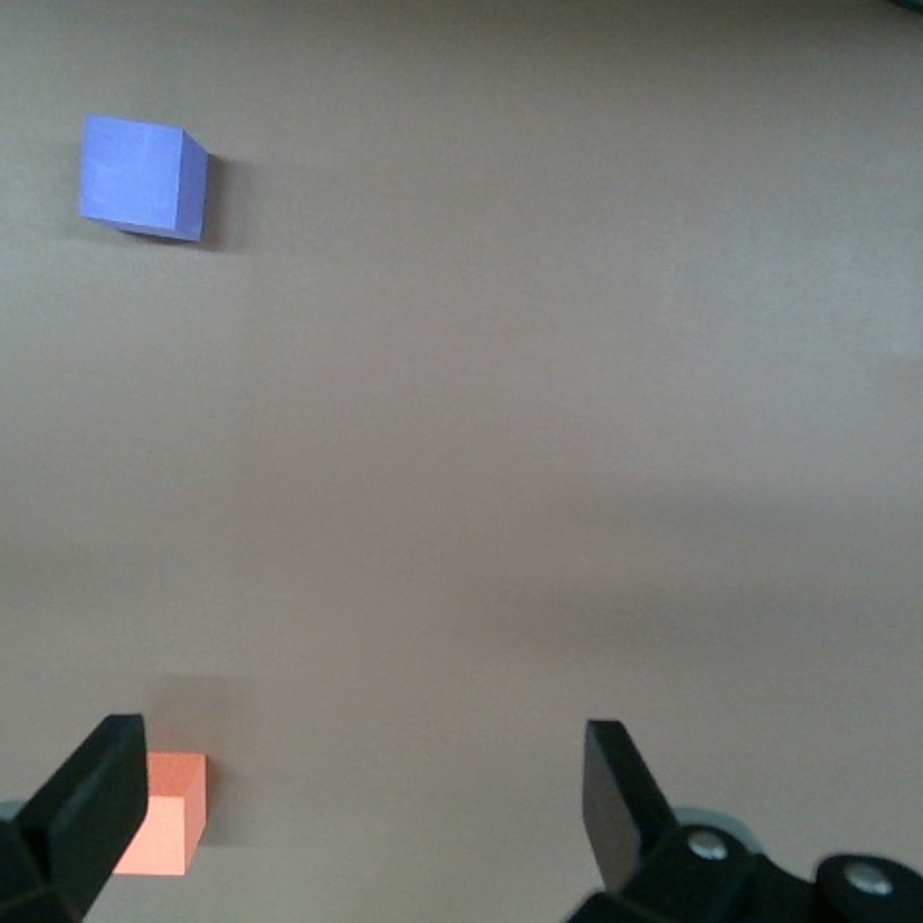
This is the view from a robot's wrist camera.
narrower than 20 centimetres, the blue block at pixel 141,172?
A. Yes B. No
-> A
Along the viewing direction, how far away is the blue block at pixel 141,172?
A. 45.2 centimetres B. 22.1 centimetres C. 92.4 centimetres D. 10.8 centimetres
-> A
